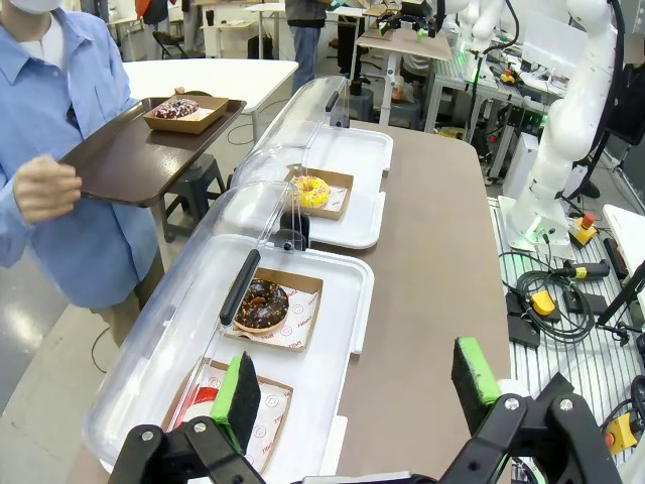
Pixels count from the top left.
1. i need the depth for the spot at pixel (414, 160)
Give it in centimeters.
107.1
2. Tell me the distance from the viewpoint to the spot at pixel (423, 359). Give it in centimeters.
56.7
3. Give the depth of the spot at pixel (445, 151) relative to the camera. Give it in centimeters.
117.2
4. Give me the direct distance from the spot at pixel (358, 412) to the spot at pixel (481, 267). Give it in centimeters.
45.4
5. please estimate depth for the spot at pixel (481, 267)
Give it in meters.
0.756
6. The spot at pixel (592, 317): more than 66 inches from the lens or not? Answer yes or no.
no
